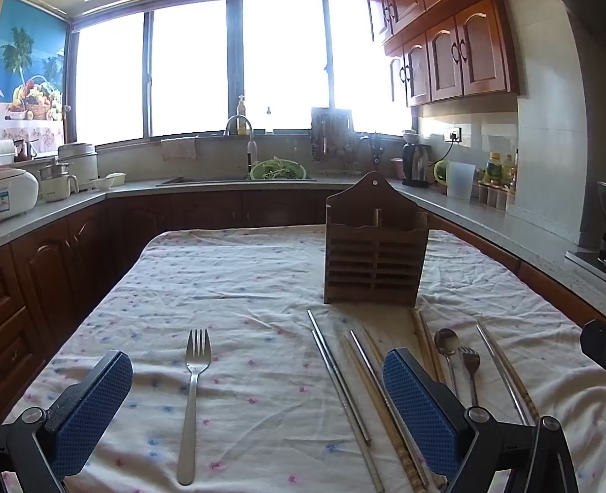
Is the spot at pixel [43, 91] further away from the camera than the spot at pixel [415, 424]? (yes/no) yes
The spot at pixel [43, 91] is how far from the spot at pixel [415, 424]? 246 cm
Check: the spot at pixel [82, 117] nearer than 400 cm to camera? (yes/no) yes
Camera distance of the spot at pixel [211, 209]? 140 cm
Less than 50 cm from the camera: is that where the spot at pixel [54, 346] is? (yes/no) no
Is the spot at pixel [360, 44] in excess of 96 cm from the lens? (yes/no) yes
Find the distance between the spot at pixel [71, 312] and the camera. 98 cm
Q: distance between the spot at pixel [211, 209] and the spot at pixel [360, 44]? 168 cm
